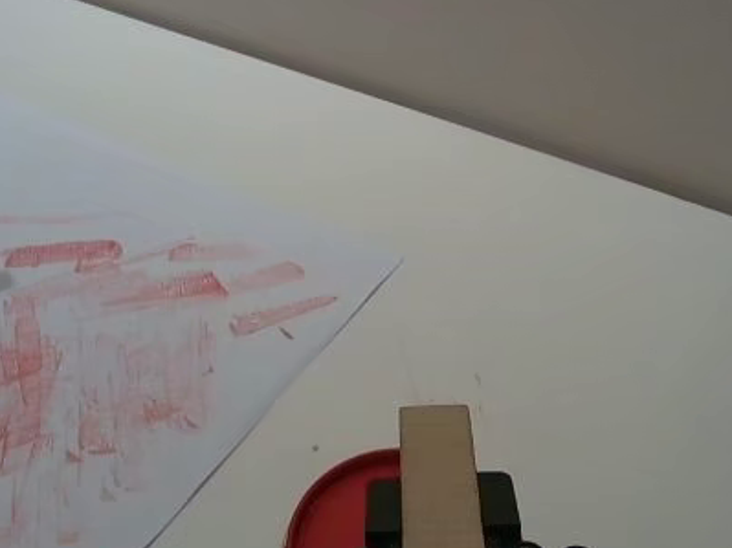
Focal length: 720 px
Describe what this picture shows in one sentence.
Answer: A sheet of white paper with red smears and streaks lies on a pale tabletop, next to a round red object partly hidden by a flat tan piece with dark parts on either side.
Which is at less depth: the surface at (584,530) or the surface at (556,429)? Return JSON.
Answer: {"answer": "surface at (584,530)"}
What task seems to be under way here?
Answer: Red paint or ink seems to be getting applied to a sheet of paper.
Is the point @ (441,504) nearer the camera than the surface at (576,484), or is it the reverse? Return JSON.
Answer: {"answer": "point @ (441,504)"}
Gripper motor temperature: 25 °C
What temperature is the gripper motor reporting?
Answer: The gripper motor is reporting 25 °C.
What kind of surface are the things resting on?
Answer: A plain off-white tabletop
